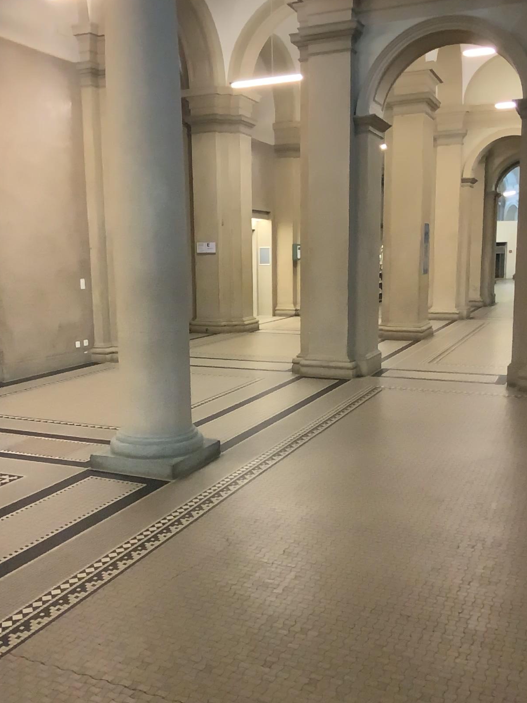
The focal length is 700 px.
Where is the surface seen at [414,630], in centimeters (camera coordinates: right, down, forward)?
(62, 115, 289)

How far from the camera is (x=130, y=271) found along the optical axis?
4.93 meters

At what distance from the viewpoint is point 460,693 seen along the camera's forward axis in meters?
2.48

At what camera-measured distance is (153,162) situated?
16.3 ft

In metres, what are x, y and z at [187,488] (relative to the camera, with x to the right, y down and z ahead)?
(-0.51, 0.92, 4.68)

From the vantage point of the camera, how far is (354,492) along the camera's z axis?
4519 mm

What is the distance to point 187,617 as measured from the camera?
9.86ft

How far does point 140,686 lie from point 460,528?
208 centimetres

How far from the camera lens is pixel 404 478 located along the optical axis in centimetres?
472

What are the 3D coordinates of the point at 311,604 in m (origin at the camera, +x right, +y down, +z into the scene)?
(0.22, 1.12, 3.11)

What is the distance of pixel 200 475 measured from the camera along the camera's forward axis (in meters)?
4.93

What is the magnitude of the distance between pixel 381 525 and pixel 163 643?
1.60 metres

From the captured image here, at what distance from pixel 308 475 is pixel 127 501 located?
1263mm

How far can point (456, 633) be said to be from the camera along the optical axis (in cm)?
286

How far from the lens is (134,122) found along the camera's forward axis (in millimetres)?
4897
